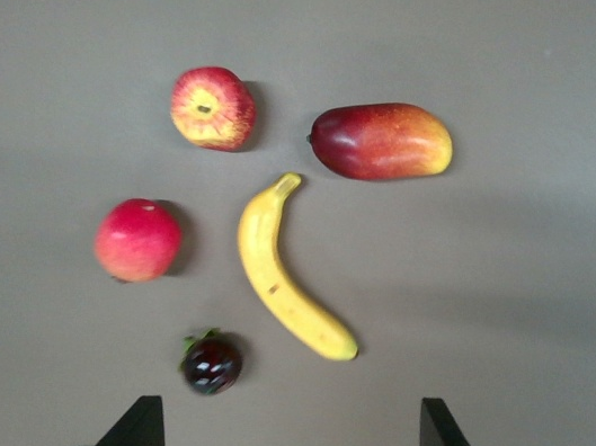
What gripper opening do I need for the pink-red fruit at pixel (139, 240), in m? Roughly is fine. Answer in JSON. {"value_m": 0.07}
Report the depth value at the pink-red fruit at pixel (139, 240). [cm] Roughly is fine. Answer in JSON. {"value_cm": 40}
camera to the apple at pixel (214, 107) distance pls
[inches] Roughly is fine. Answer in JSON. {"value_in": 14}
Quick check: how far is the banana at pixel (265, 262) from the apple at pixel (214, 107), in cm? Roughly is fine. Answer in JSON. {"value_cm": 14}
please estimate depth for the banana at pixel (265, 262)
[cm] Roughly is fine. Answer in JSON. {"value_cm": 41}
